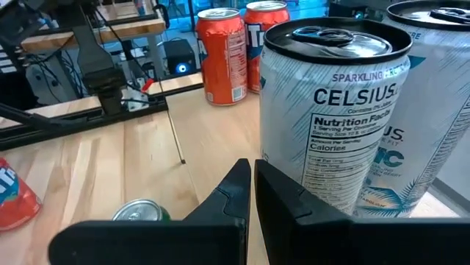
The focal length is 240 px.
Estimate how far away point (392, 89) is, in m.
0.088
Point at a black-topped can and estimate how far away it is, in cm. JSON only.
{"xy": [335, 65], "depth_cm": 8.3}
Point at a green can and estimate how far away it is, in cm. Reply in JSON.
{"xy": [141, 210], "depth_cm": 24.8}
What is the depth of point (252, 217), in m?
0.209
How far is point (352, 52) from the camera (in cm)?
8.6
